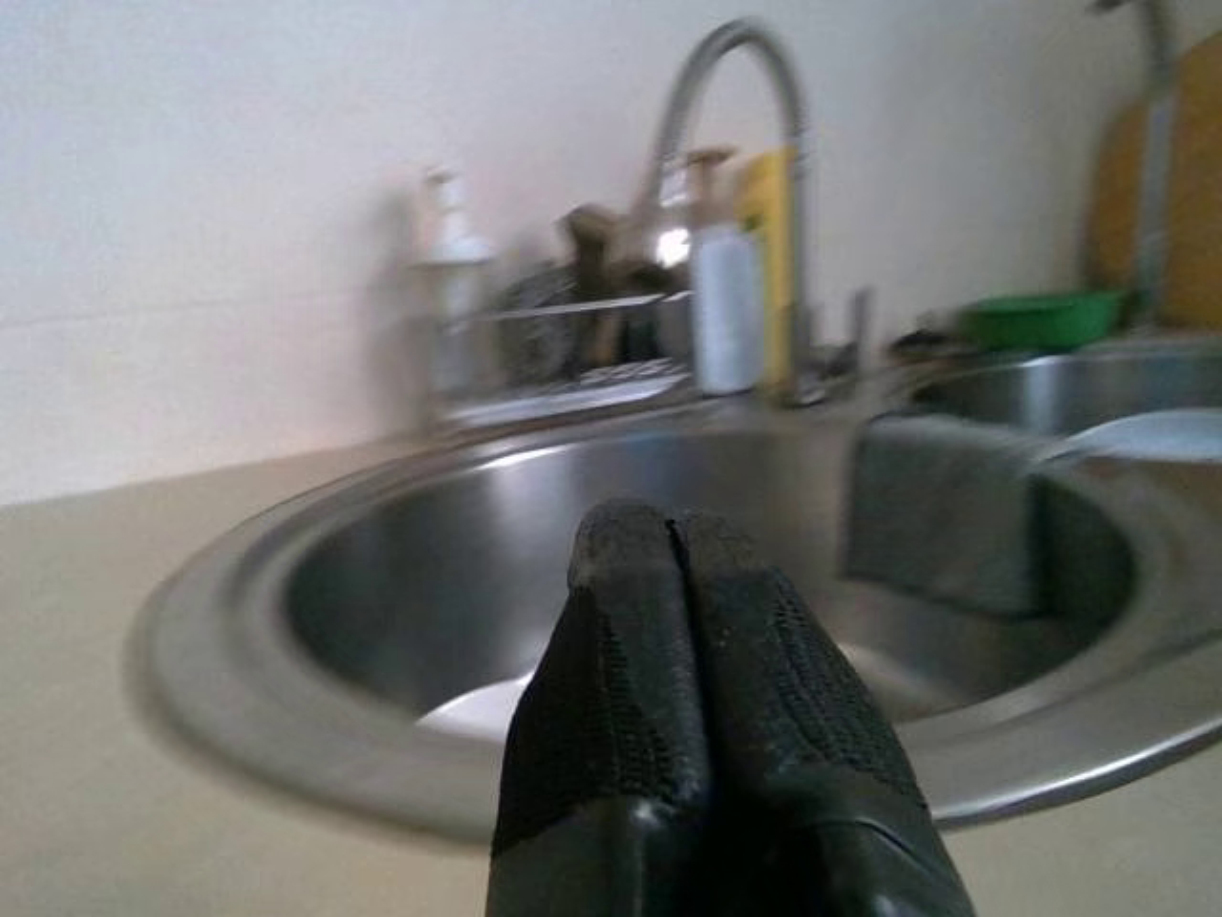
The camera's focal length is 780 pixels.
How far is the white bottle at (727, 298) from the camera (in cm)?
60.3
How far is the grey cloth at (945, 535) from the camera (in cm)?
46.7
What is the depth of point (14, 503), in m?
0.491
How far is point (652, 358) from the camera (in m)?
0.593
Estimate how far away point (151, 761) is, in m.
0.197
